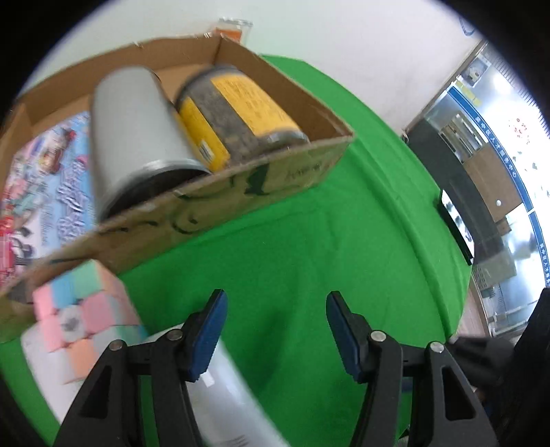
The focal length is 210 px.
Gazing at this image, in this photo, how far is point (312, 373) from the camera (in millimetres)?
157

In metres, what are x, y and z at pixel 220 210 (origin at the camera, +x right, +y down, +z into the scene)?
(-0.040, -0.019, 0.154)

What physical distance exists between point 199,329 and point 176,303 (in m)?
0.080

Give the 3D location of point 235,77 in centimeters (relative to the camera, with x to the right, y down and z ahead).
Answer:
(-3.4, -13.9, 14.5)

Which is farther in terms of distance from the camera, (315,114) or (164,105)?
(315,114)

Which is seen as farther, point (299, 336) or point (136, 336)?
point (299, 336)

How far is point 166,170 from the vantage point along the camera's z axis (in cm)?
10.0

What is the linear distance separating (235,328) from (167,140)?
5.61 inches

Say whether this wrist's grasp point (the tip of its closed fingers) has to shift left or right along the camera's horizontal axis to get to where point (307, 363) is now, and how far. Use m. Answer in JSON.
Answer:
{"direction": "right", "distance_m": 0.029}

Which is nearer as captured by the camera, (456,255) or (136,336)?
(136,336)

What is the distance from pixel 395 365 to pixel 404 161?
48.2 centimetres

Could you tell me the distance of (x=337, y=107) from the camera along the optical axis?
15.79 inches

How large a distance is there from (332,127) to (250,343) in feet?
0.719

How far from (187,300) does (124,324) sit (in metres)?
0.064

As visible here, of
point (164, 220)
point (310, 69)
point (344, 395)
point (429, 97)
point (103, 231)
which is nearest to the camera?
point (103, 231)

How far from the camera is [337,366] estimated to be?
0.549 feet

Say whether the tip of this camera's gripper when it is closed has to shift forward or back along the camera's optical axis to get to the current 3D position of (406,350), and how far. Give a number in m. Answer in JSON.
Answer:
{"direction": "back", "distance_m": 0.066}

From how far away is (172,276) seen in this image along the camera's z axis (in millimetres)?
152

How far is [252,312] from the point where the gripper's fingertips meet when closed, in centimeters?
4.7

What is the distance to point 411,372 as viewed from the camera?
5.8cm

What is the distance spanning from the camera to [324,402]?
0.476ft

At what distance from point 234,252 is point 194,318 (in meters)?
0.096

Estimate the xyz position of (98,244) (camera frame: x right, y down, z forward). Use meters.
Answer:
(-0.099, 0.005, 0.089)

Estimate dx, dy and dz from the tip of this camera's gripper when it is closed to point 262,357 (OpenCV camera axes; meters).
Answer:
(-0.009, 0.063, 0.020)

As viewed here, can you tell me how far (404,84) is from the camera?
35.55 inches

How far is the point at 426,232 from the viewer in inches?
12.27

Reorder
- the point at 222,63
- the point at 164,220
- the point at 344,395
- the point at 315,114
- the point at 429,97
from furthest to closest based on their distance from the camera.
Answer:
the point at 429,97, the point at 222,63, the point at 315,114, the point at 344,395, the point at 164,220
